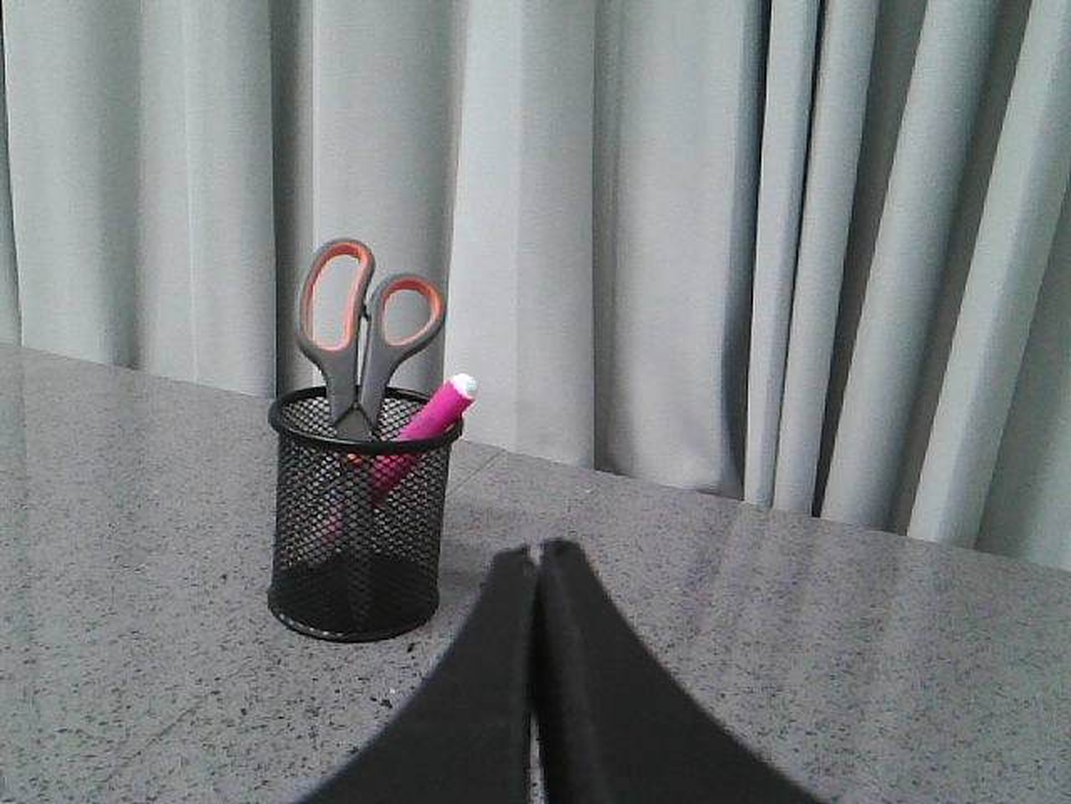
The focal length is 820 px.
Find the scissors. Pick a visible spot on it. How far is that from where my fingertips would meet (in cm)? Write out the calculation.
Where the fingertips would meet: pixel (546, 607), depth ≈ 11.7 cm
Scissors: pixel (355, 409), depth ≈ 41.3 cm
Ahead = object depth - fingertip depth = 41.3 - 11.7 = 29.6 cm
Right of the fingertips ≈ -9.5 cm
Down from the fingertips ≈ -1.9 cm
Distance = √(ahead² + right² + down²) = √(29.6² + (-9.5)² + (-1.9)²) = 31.1 cm
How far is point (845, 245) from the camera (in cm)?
56.3
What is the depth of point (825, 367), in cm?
58.3
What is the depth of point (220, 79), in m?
0.638
